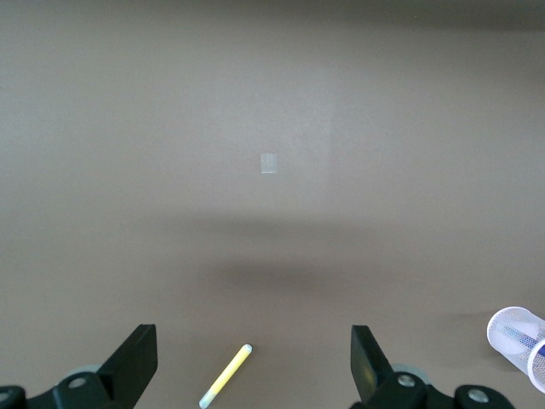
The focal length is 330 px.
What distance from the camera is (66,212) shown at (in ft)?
1.718

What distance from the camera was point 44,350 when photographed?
0.553m

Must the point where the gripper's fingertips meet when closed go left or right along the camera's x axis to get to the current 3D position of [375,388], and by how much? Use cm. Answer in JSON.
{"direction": "right", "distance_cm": 4.5}

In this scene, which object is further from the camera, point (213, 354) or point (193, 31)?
point (213, 354)

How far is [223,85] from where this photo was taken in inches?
19.46

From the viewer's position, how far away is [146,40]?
1.603 feet

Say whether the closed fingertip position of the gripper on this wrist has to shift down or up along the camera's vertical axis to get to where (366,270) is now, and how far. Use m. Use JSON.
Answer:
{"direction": "down", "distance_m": 0.037}

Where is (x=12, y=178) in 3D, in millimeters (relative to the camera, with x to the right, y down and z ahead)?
(-417, -47, 519)

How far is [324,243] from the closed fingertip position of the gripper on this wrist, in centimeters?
36.8

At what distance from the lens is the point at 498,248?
0.516 meters

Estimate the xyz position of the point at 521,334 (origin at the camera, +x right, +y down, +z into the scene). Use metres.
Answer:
(0.362, 0.185, 0.481)

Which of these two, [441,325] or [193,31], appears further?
[441,325]

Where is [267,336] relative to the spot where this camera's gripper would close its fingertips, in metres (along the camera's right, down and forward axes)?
(-0.002, 0.148, 0.377)

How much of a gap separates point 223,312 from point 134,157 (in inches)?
11.18

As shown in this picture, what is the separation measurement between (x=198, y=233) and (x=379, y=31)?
407 mm

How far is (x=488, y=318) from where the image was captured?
0.531 metres

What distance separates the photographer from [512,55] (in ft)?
1.580

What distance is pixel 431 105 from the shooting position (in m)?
0.492

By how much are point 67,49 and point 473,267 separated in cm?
71.0

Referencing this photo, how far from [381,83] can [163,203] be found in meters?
0.378

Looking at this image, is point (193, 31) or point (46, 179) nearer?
point (193, 31)

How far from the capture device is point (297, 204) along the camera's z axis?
0.514 metres

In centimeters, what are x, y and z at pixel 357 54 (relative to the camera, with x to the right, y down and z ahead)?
(12.1, -22.8, 48.5)

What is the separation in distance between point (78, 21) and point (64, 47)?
4.4 cm

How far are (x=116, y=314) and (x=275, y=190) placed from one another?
0.335 m
